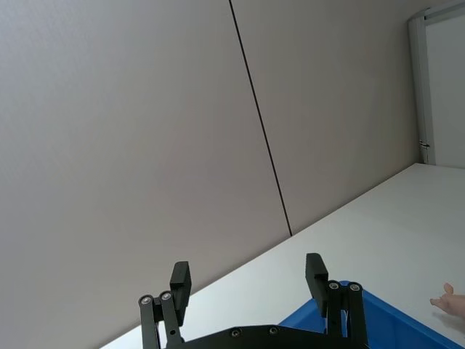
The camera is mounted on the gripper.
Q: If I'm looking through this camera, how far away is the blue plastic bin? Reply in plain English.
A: From where the picture was taken, the blue plastic bin is about 311 millimetres away.
